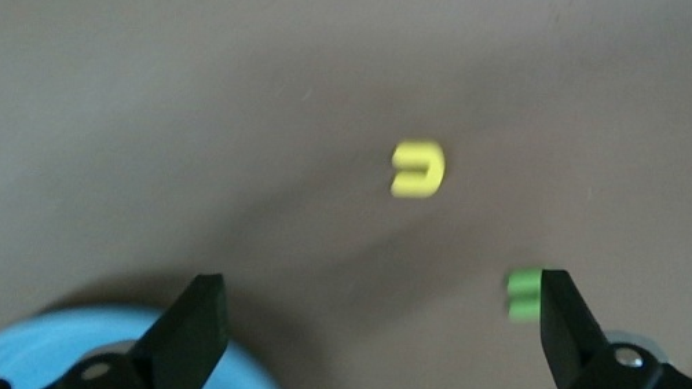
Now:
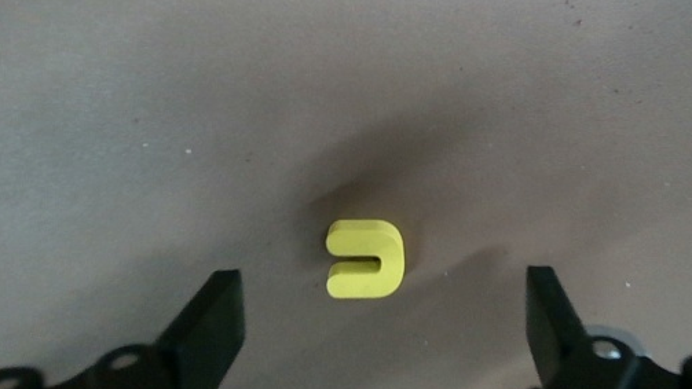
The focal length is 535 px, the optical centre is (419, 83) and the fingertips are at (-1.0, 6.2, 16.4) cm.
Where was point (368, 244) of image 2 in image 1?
[419, 161]
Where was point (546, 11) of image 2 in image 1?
[537, 10]
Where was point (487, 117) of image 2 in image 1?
[497, 78]
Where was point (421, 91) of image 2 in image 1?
[455, 61]
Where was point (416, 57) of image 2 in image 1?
[452, 39]
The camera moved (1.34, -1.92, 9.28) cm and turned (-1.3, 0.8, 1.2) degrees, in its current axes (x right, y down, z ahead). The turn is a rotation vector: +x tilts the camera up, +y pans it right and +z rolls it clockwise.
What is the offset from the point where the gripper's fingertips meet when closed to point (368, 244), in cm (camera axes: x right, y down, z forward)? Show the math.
In image 1: (419, 161)
Lens distortion: small
Corrected for the turn = (419, 161) rotated by (1.3, -0.8, -1.2) degrees = (413, 149)
Disparity in y = 149 - 244 = -95 px
Pixels from centre = 149 - 83 = 66 px
Depth = (focal length * move down - pixels from centre * move ahead) / disparity = (535 * (-1.92) - 66 * 9.28) / (-95) = (-1027.2 - 612.48) / (-95) = -1639.68 / (-95) = 17.3 cm
Right of the camera = (x - centre x) * depth / focal length = (368 - 419) * 17.3 / 535 = -1.6 cm
Down from the camera = (y - centre y) * depth / focal length = (244 - 83) * 17.3 / 535 = 5.2 cm
From the fingertips = (right, down, depth) - fingertips = (-1.6, 5.2, 17.3) - (-1.0, 6.2, 16.4) = (-0.6, -1.0, 0.9) cm
Would closing now pinch that exact spot? maybe
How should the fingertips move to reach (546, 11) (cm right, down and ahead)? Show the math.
In image 1: (537, 10)
Lens distortion: small
Corrected for the turn = (537, 10) rotated by (1.3, -0.8, -1.2) degrees = (528, -5)
Disparity in x = 528 - 546 = -18 px
Pixels from centre = 528 - 419 = 109 px
Depth = (focal length * move right - pixels from centre * move ahead) / disparity = (535 * 1.34 - 109 * 9.28) / (-18) = (716.9 - 1011.52) / (-18) = -294.62 / (-18) = 16.4 cm
Right of the camera = (x - centre x) * depth / focal length = (546 - 419) * 16.4 / 535 = 3.9 cm
Down from the camera = (y - centre y) * depth / focal length = (11 - 83) * 16.4 / 535 = -2.2 cm
From the fingertips = (right, down, depth) - fingertips = (3.9, -2.2, 16.4) - (-1.0, 6.2, 16.4) = (4.9, -8.4, 0.0) cm
Would closing now pinch that exact spot? no
